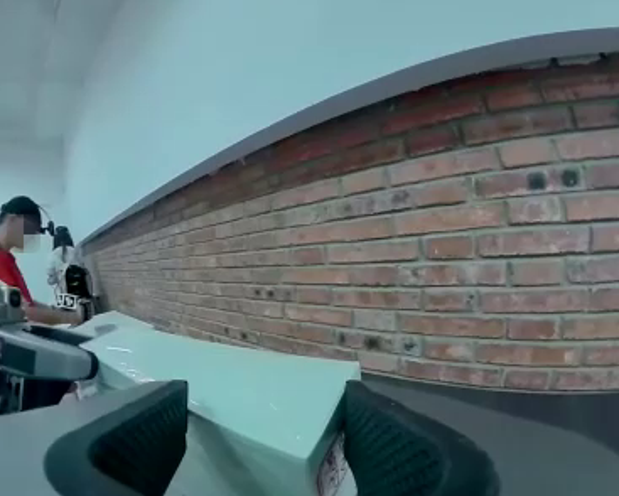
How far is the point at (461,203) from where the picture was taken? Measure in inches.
About 20.3 in.

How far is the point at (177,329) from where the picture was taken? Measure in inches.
About 49.2 in.

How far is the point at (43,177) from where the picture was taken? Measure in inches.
About 93.3 in.

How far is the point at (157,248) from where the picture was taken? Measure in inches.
About 50.3 in.

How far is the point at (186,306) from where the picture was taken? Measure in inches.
About 45.8 in.

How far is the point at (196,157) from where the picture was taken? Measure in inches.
About 30.3 in.

